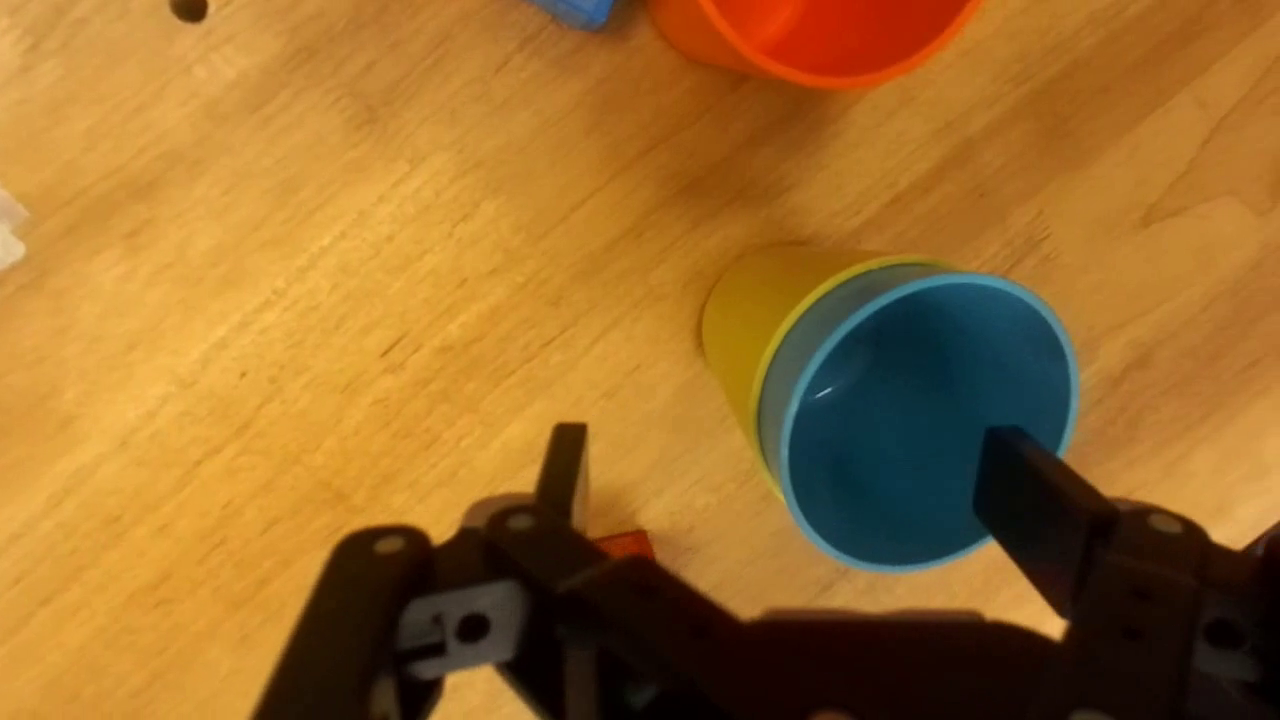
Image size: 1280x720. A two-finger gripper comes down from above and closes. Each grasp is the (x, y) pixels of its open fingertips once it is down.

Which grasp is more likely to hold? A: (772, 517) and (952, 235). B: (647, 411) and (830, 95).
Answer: A

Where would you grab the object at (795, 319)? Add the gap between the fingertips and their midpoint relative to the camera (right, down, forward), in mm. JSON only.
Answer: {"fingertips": [[769, 515], [976, 253]], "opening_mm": 90, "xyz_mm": [62, 7, 200]}

